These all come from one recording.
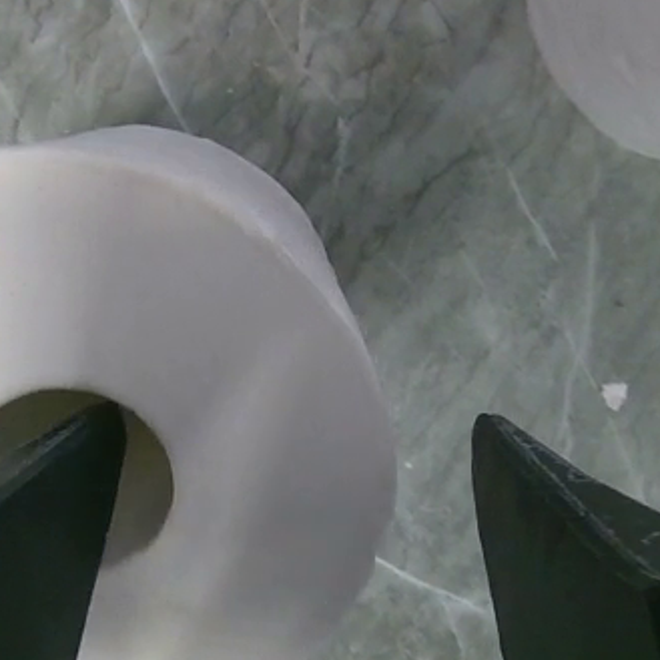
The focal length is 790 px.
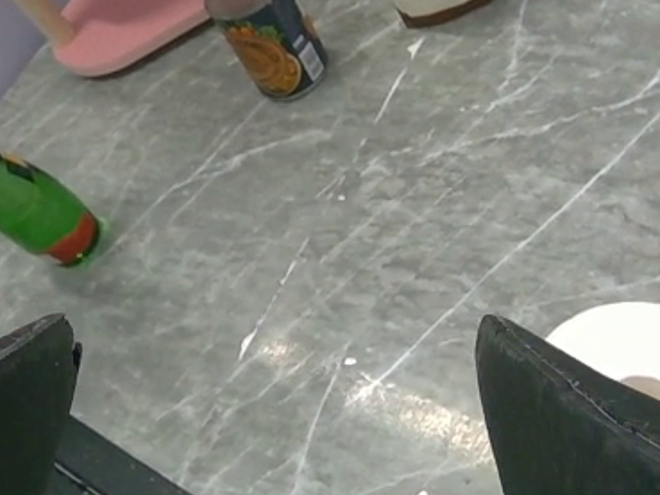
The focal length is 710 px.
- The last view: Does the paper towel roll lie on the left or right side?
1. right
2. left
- 1
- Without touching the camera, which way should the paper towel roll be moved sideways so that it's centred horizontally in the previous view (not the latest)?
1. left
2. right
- 2
